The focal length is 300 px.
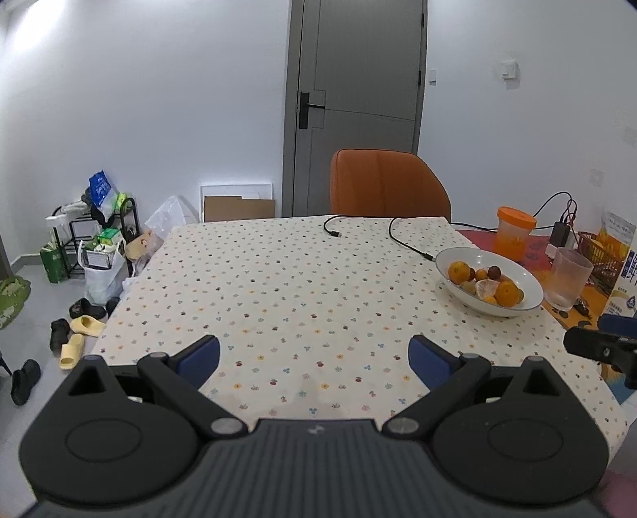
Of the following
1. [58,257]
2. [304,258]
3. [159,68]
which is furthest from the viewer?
[58,257]

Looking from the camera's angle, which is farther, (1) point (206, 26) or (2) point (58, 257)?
(2) point (58, 257)

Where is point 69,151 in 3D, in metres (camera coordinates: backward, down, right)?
(-1.398, -0.735, -1.662)

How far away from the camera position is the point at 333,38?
1.439 metres

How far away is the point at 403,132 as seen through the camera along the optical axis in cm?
177.6

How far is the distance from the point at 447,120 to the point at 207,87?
138.7 cm

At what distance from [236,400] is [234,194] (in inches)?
65.29

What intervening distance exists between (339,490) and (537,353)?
419 mm

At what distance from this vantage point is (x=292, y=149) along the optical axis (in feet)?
5.652

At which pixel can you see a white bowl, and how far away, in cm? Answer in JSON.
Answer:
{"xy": [525, 286], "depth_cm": 44.0}

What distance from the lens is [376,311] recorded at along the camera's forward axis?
1.308ft

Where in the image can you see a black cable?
[427, 256]

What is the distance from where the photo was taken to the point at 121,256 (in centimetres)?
143.5

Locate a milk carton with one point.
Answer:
(630, 276)

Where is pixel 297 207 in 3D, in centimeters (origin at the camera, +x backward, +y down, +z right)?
(-189.3, -32.8, -13.6)

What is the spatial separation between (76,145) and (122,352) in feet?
6.431

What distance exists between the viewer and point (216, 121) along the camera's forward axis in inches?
61.90

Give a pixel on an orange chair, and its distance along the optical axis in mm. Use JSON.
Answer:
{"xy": [388, 185], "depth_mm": 908}

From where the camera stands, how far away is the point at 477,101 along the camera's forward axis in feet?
3.840

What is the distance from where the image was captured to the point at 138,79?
4.366 feet

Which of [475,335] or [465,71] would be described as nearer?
[475,335]
